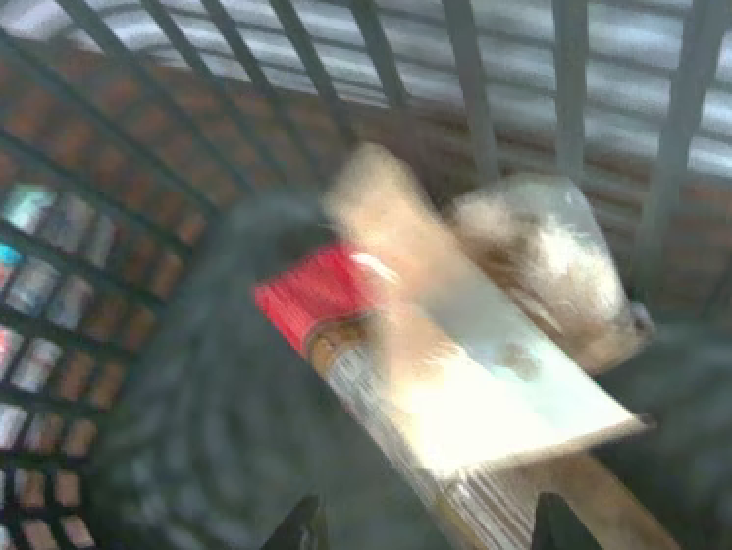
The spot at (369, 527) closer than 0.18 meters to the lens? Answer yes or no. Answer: No.
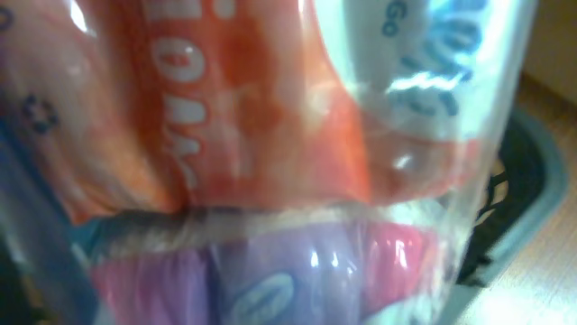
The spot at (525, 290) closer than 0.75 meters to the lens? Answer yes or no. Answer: Yes.
